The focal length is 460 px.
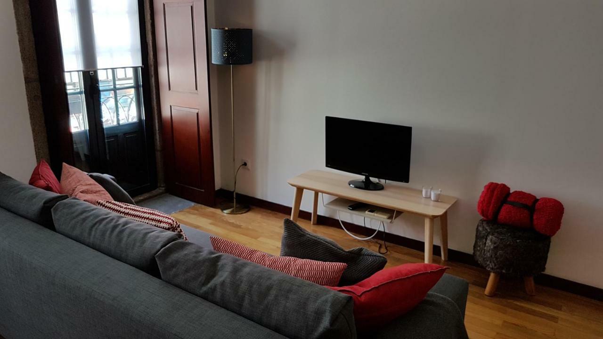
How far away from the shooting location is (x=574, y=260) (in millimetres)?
2934

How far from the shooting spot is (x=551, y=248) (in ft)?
9.80

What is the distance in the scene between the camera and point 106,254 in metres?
1.69

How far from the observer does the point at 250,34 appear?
148 inches

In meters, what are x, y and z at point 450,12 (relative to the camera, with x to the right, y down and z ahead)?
(0.98, -1.04, 3.02)

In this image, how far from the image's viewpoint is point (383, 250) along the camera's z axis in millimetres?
3523

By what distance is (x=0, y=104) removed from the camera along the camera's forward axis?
3.14 metres

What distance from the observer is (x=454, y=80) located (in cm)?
310

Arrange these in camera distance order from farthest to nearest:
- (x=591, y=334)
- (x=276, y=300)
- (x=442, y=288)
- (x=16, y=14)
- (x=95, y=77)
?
1. (x=95, y=77)
2. (x=16, y=14)
3. (x=591, y=334)
4. (x=442, y=288)
5. (x=276, y=300)

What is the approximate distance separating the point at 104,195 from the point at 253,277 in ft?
4.17

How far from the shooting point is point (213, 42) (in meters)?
3.72

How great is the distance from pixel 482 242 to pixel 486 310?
1.35 feet

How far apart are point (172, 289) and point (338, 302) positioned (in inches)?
21.6

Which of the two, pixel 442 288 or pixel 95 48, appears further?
pixel 95 48

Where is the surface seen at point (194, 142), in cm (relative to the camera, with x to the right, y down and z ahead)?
(-97, -24, 417)

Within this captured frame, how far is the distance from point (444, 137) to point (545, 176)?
674mm

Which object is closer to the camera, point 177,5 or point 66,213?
point 66,213

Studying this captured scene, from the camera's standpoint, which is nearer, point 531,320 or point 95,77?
point 531,320

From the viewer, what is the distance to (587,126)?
2732mm

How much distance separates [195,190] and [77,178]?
1954 mm

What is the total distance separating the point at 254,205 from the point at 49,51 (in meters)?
2.10

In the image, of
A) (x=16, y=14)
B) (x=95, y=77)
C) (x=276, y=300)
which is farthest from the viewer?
(x=95, y=77)

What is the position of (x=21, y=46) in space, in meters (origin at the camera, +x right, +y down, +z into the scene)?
(-1.95, -0.85, 3.20)
